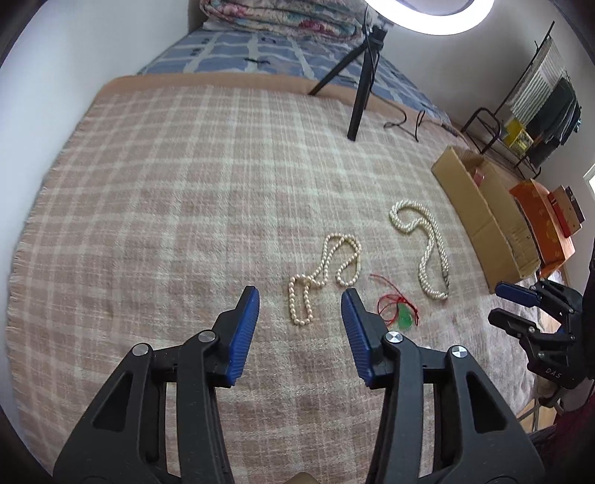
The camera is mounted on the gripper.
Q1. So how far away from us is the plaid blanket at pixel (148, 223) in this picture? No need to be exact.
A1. Around 188 millimetres.

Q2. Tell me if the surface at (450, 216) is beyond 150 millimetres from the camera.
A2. Yes.

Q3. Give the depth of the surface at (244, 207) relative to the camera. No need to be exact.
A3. Around 225 millimetres.

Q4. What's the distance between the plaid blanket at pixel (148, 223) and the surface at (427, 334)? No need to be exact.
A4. Around 309 millimetres.

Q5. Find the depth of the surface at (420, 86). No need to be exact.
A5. Around 1387 millimetres.

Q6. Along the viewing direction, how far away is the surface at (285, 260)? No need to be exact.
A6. Around 208 millimetres.

